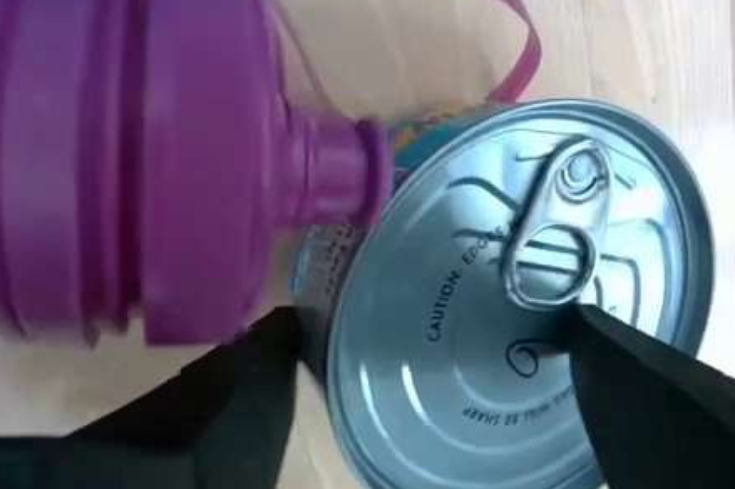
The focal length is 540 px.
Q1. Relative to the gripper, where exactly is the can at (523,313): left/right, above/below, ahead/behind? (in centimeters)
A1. 1.7 cm to the right; 0.8 cm up; 0.9 cm back

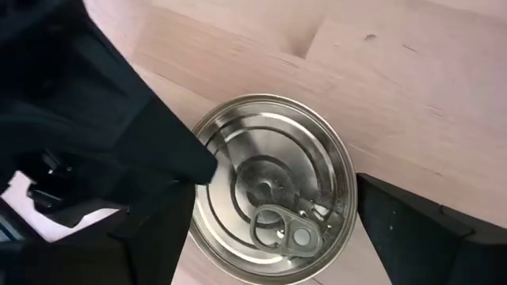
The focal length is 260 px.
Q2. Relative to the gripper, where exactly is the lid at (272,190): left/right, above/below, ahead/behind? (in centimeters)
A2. 0.0 cm to the left; 0.9 cm down; 1.2 cm forward

